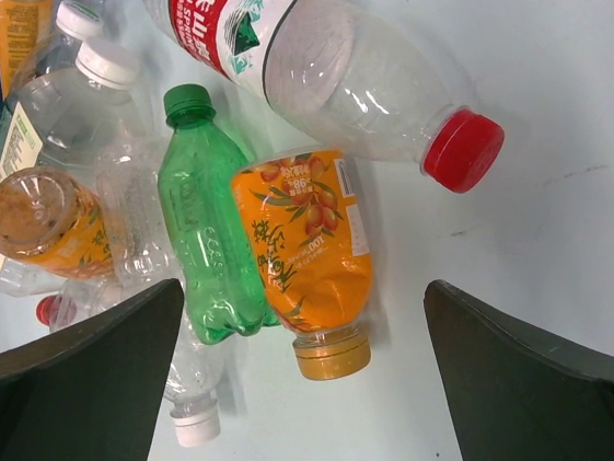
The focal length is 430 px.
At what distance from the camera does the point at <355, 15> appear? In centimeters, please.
around 18.9 cm
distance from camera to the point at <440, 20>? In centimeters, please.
around 20.9 cm
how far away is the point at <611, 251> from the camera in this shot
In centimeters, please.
around 17.6 cm
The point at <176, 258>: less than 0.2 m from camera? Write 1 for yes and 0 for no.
0
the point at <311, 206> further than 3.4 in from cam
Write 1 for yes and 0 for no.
1
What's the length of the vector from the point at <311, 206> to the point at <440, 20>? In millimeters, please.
around 111 mm
